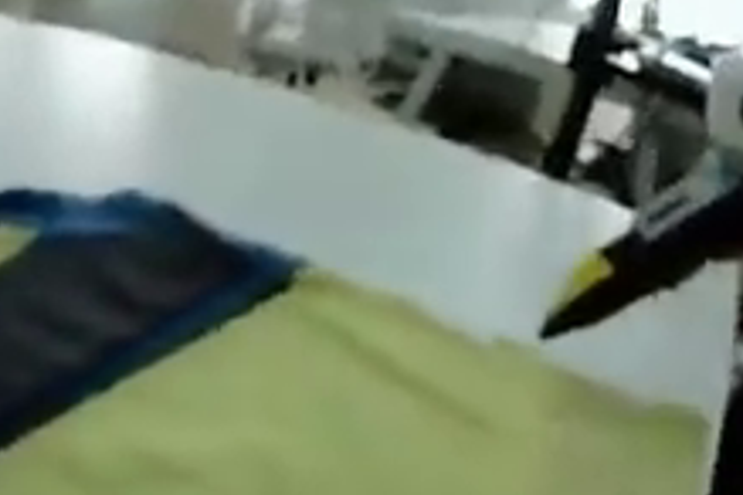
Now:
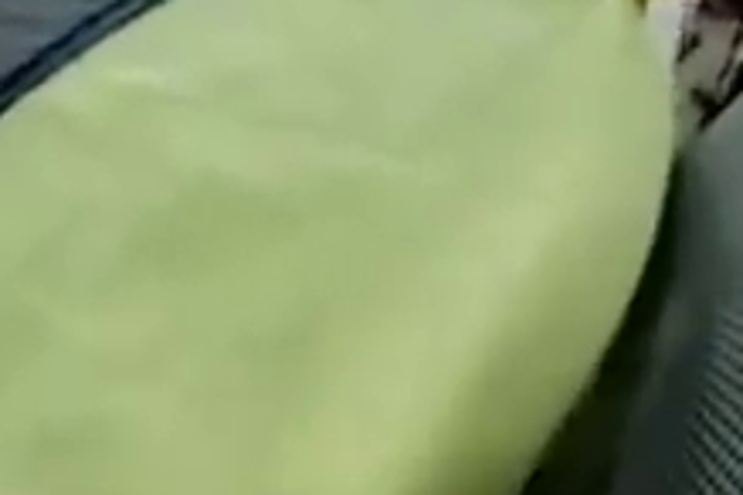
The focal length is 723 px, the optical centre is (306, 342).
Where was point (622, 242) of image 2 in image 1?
out of view
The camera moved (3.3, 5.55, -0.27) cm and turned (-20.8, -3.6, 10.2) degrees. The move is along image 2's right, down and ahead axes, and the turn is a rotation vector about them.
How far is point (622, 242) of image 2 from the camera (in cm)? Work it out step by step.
In image 1: out of view, so can't triangulate
Estimated depth ≈ 18.5 cm
